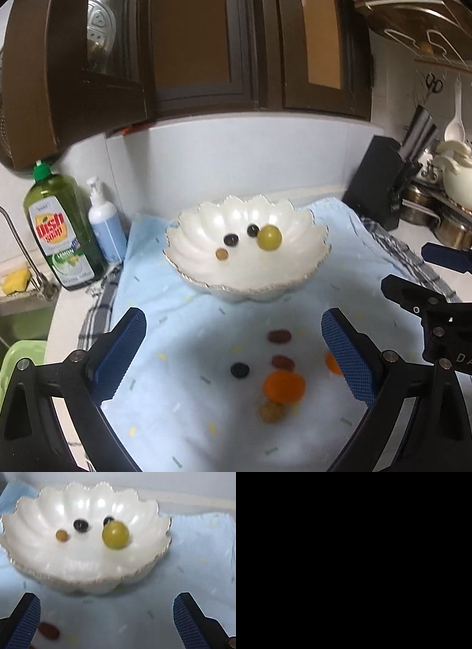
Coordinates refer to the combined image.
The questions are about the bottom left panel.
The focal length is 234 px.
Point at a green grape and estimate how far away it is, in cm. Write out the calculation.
Location: (114, 536)
Opposite edges: (110, 522), (121, 549)
Apparent size = sqrt((121 - 110)^2 + (549 - 522)^2) = 29 px
Physical size ≈ 5.0 cm
Distance from the camera = focal length * physical size / apparent size = 234 * 5.0 / 29 = 40.3 cm
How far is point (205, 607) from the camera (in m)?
0.313
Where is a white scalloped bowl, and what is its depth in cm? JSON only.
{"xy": [36, 551], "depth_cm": 39.7}
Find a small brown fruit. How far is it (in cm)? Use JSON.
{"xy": [61, 535], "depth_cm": 41.7}
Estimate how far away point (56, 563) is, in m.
0.378
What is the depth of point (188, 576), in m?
0.366
